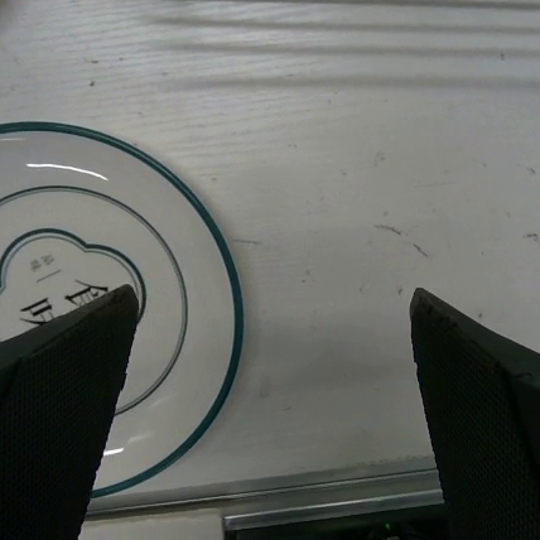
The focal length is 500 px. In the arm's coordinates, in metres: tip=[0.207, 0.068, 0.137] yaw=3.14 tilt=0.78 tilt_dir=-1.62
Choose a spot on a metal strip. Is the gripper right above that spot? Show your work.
Metal strip: at (394, 504)
Going straight down, the gripper lands at: (271, 249)
Error right in the picture ~ 0.076 m
Error up in the picture ~ -0.157 m
Picture right, in the arm's axes = (cos(yaw), sin(yaw)) = (cos(3.14), sin(3.14)) = (-1.000, 0.002)
Picture up, in the arm's axes = (-sin(yaw), cos(yaw)) = (-0.002, -1.000)
Move = error right * picture right + error up * picture up = 0.076 * (-1.000, 0.002) + (-0.157) * (-0.002, -1.000) = (-0.076, 0.157) m
Goal = tip + move = (0.207, 0.068) + (-0.076, 0.157) = (0.131, 0.225) m
Distance to move = sqrt((-0.076)**2 + 0.157**2) = 0.174 m
Lined up (within 0.02 m)? 0.174 >= 0.02, so no
